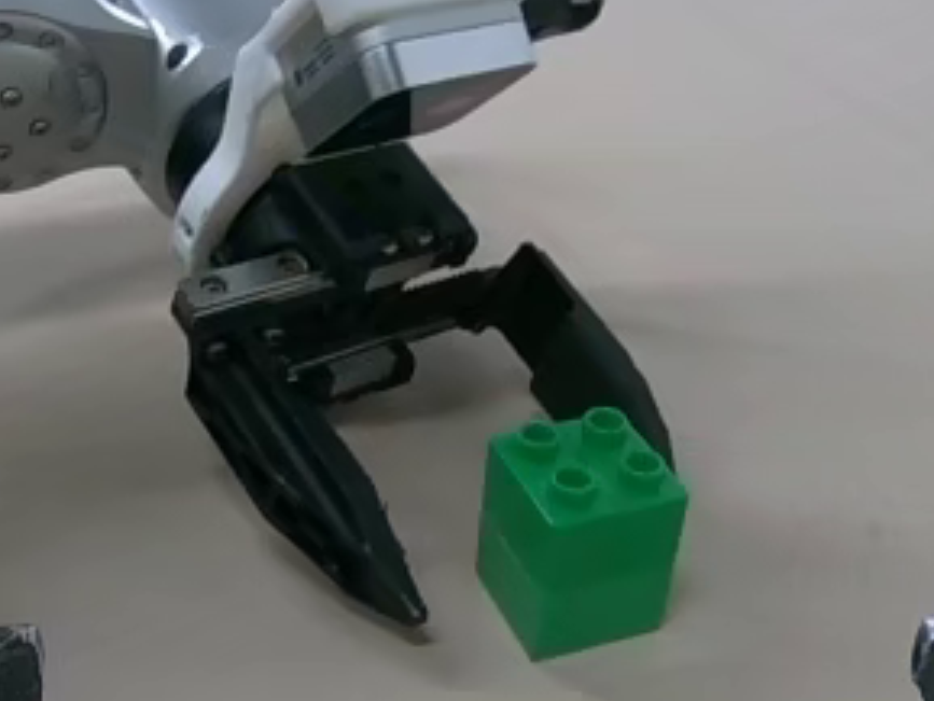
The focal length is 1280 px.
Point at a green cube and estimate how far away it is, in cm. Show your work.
Pixel: (580, 537)
Endpoints: (555, 423), (609, 640)
Span in the image = sqrt((609 - 555)**2 + (640 - 423)**2) = 224 px
True span ~ 4.5 cm
Distance = focal length * true span / span in the image = 1280 * 4.5 / 224 = 25.7 cm
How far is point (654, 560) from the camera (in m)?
0.255
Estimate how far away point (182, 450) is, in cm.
31.3
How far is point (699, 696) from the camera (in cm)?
25.0
